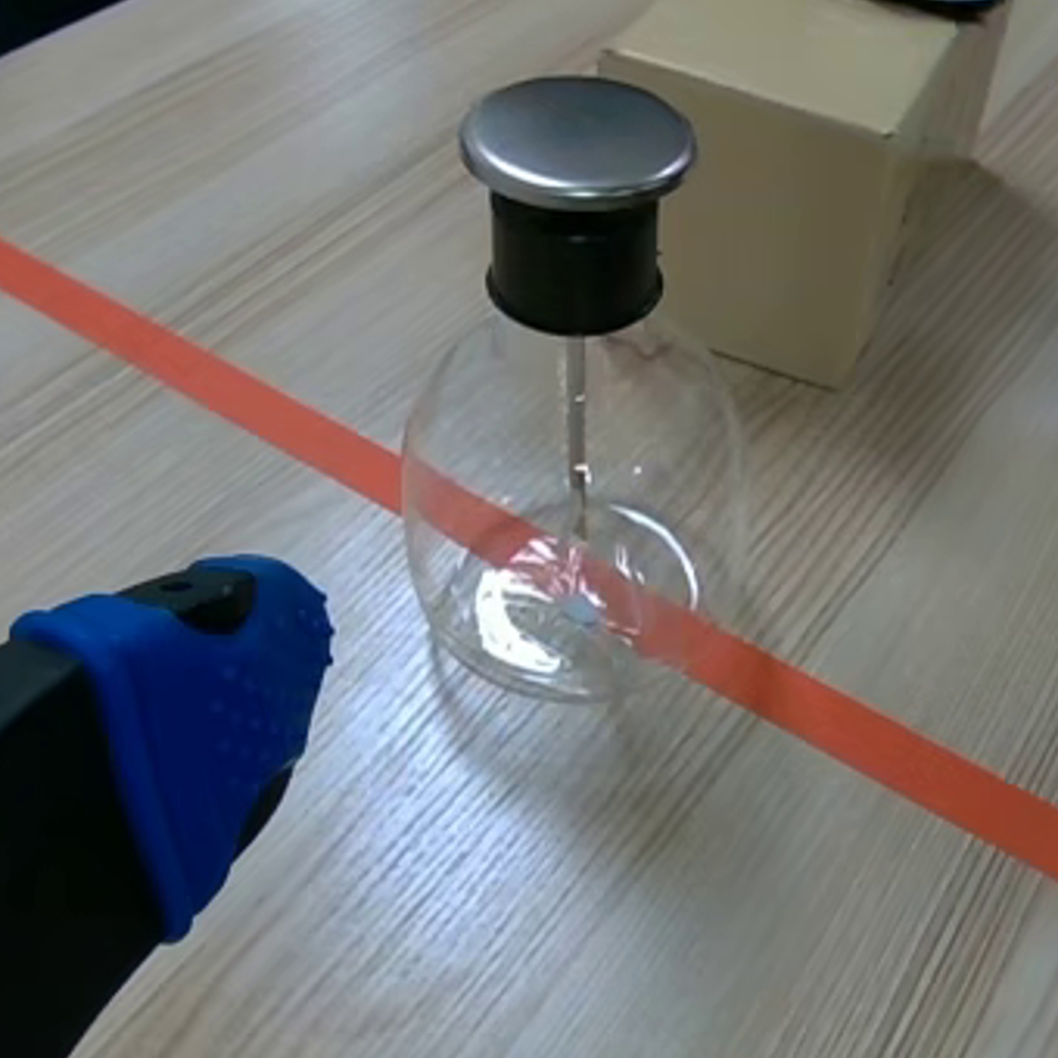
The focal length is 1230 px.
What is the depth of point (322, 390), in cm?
42.1
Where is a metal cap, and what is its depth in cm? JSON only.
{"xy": [558, 144], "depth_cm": 24.9}
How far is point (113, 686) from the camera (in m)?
0.084
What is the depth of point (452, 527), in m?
0.303
